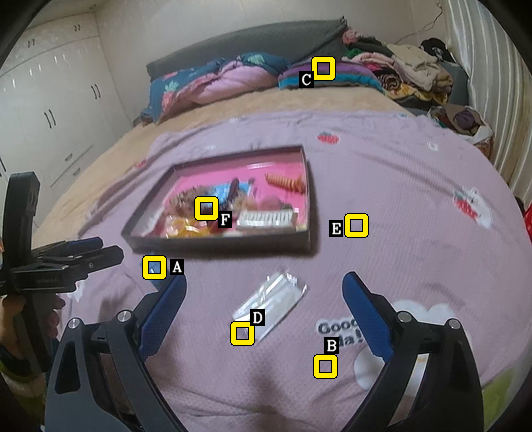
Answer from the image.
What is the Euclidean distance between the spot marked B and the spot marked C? Roughly 129.6 cm
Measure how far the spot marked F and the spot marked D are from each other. Roughly 19.2 cm
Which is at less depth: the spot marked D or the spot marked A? The spot marked D
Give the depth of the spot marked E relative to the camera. Roughly 25.3 cm
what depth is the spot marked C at Roughly 91.1 cm
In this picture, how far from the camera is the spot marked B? Roughly 14.6 cm
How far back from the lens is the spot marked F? Roughly 30.5 cm
